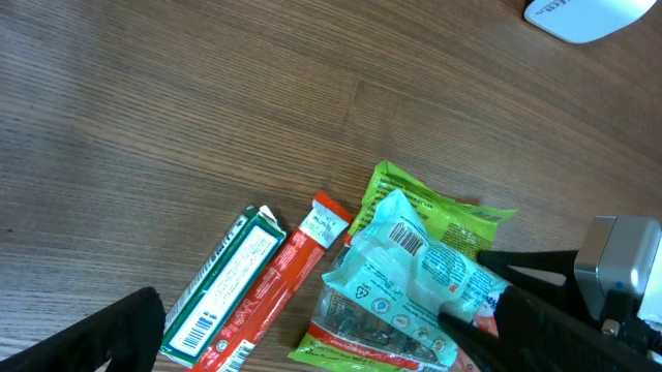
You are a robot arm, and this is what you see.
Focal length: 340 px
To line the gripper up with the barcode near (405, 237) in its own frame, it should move 51 mm to the right and 57 mm down.
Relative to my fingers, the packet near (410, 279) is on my right.
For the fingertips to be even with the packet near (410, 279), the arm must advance 106 mm.
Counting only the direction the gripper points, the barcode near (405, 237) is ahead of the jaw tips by 117 mm.
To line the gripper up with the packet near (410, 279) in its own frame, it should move 54 mm to the right and 85 mm down.
